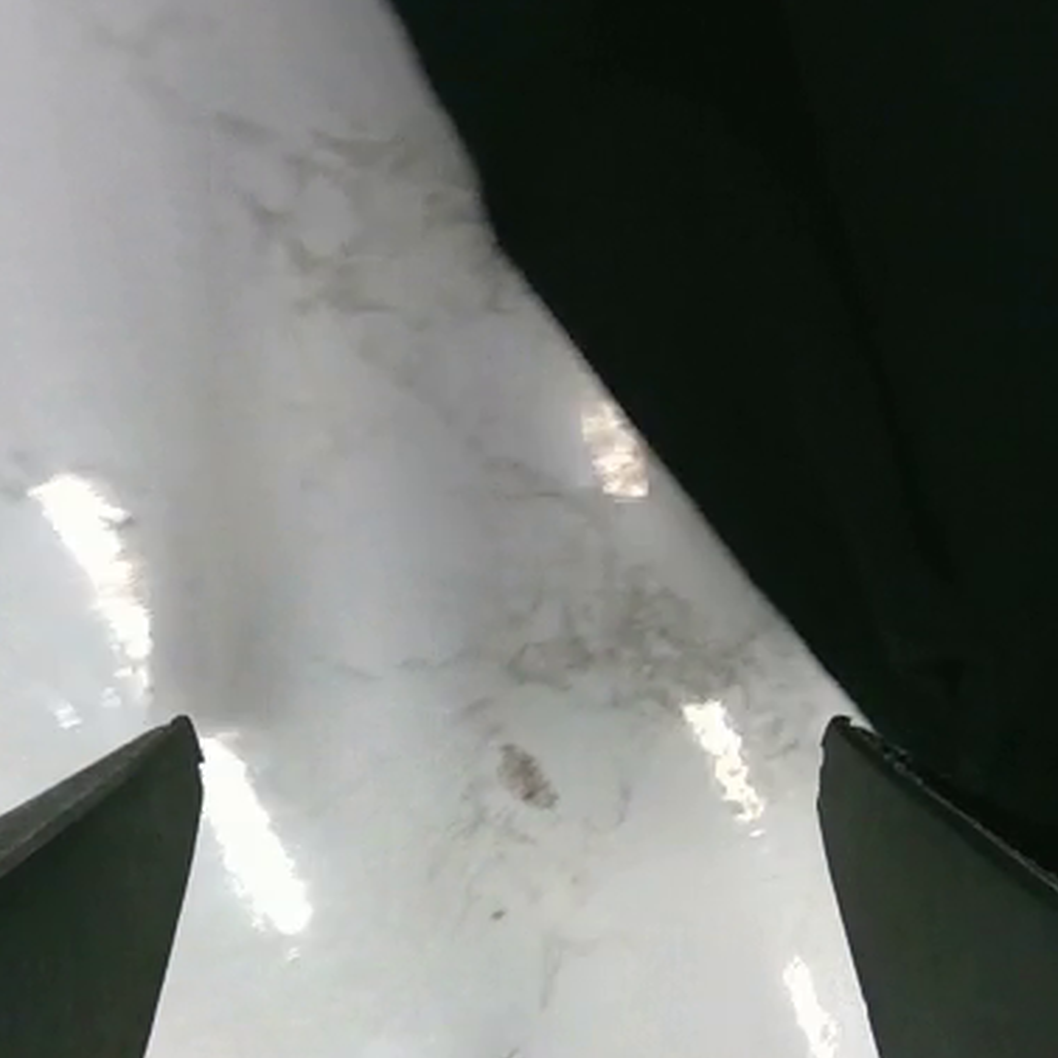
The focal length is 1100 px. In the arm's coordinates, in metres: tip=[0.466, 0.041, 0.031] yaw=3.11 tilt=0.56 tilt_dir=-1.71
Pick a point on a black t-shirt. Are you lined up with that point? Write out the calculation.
Black t-shirt: pixel (975, 290)
Spot straight below the gripper: (499, 710)
Offset right in the image ≈ 0.062 m
Offset up in the image ≈ 0.060 m
Image right, in the arm's axes = (cos(yaw), sin(yaw)) = (cos(3.11), sin(3.11)) = (-1.000, 0.032)
Image up, in the arm's axes = (-sin(yaw), cos(yaw)) = (-0.032, -1.000)
Move = offset right × image right + offset up × image up = 0.062 × (-1.000, 0.032) + 0.060 × (-0.032, -1.000) = (-0.064, -0.058) m
Target = tip + move = (0.466, 0.041) + (-0.064, -0.058) = (0.402, -0.017) m
Length of the move = √((-0.064)² + (-0.058)²) = 0.086 m
Lined up (within 0.02 m)? 0.086 ≥ 0.02, so no
